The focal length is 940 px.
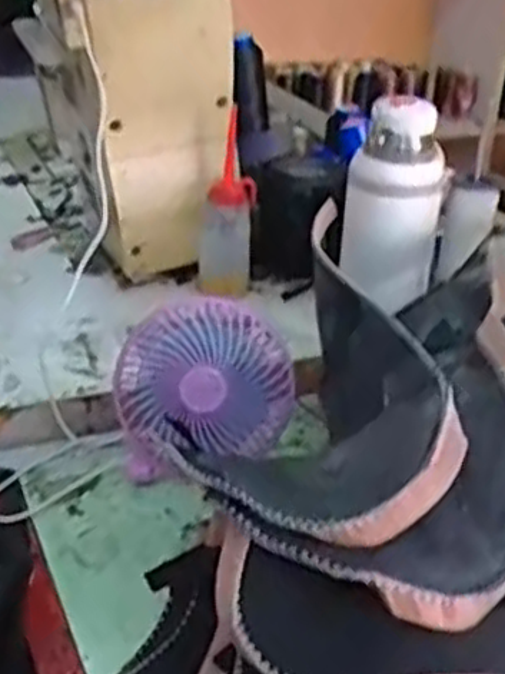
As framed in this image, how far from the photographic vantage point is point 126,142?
0.899m

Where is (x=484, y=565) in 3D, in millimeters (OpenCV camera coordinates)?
(120, 118, 482)

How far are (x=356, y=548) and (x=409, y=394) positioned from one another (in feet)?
0.507

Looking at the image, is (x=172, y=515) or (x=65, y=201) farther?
(x=65, y=201)

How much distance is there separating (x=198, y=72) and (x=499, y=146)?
1.664 meters

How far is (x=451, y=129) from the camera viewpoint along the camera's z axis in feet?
7.614

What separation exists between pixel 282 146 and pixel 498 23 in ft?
4.604

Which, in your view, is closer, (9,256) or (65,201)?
(9,256)

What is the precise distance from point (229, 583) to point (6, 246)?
2.053 ft

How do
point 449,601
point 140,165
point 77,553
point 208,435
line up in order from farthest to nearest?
point 140,165
point 208,435
point 77,553
point 449,601

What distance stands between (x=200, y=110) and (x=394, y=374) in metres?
0.388

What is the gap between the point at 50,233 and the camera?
3.461 ft

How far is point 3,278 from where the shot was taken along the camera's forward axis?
953 millimetres

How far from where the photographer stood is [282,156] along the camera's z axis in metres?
1.047

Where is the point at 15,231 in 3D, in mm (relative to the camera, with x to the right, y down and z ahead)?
(-265, -118, 1049)

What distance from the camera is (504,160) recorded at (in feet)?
7.930

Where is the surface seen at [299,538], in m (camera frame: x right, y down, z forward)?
(0.024, 0.104, 0.482)

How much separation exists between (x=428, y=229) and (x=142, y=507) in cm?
35.1

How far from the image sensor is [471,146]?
2.382m

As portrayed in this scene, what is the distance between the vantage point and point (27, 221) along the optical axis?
1.075 m

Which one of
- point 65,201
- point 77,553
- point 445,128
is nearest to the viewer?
point 77,553

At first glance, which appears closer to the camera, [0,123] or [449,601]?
[449,601]

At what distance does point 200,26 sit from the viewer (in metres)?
0.846
